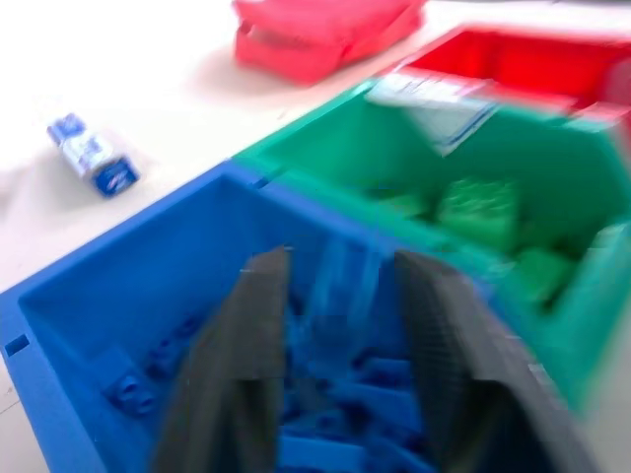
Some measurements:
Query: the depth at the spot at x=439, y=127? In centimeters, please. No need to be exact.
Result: 21cm
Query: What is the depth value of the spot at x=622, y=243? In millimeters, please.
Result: 153mm
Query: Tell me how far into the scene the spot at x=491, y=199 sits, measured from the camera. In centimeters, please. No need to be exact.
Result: 20cm
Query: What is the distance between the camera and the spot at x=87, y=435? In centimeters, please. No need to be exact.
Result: 10cm
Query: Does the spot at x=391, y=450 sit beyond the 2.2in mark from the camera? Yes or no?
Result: yes
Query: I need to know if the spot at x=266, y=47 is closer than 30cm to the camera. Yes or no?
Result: no
